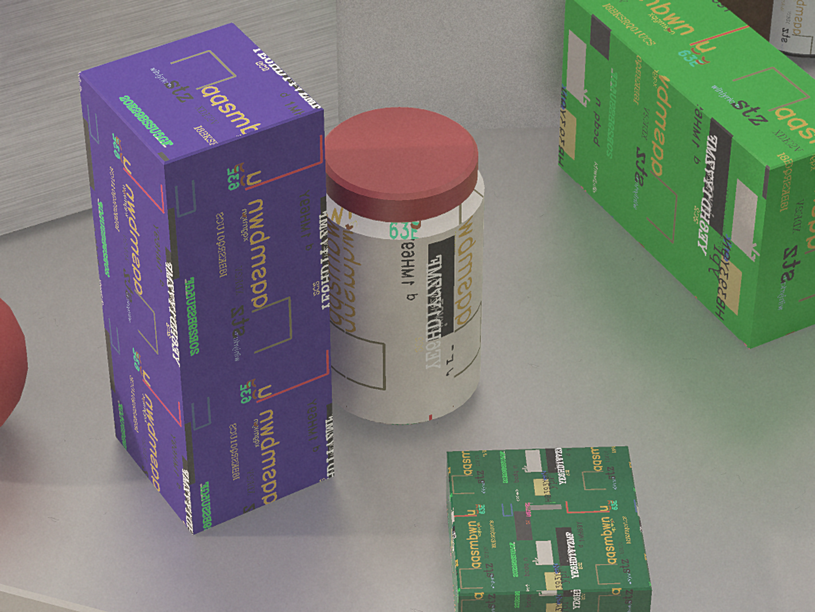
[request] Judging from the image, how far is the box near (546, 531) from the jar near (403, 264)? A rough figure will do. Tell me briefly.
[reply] About 13 centimetres apart.
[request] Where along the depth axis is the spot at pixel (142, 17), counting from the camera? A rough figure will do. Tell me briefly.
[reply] The camera is 115 centimetres from the spot at pixel (142, 17).
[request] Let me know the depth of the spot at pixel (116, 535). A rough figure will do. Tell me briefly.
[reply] Estimated at 103 centimetres.
